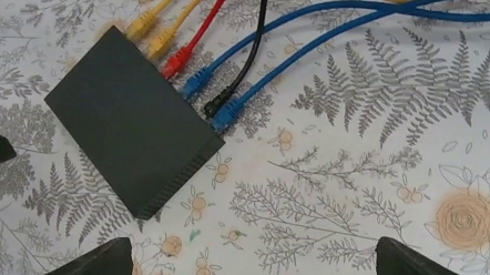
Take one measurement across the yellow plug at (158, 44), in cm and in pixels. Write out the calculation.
True span ~ 3.3 cm
Edges: (147, 56), (173, 30)
Span in the image = sqrt((173 - 147)**2 + (56 - 30)**2) = 37 px
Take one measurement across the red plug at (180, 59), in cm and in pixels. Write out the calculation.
True span ~ 3.5 cm
Edges: (164, 76), (191, 49)
Span in the image = sqrt((191 - 164)**2 + (76 - 49)**2) = 38 px
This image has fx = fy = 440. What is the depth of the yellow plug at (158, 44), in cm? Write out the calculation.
Distance from the camera = focal length * true span / span in the image = 440 * 3.3 / 37 = 39.2 cm
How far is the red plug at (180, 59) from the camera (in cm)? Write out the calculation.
Distance from the camera = focal length * true span / span in the image = 440 * 3.5 / 38 = 40.5 cm
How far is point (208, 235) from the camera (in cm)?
37.2
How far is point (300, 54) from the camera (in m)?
0.353
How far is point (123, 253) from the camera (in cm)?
14.2
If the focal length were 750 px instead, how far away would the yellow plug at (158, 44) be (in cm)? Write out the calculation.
Distance from the camera = focal length * true span / span in the image = 750 * 3.3 / 37 = 66.9 cm
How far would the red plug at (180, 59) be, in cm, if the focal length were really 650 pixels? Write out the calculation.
Distance from the camera = focal length * true span / span in the image = 650 * 3.5 / 38 = 59.9 cm
